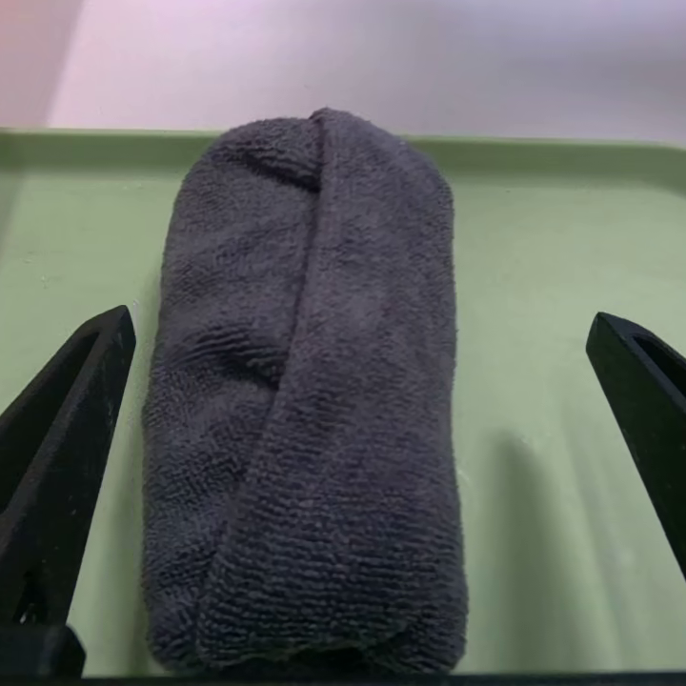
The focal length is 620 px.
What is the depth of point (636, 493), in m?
0.143
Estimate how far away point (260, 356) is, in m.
0.103
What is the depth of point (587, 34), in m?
0.243
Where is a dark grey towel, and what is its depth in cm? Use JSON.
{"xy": [305, 558], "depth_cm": 9.0}
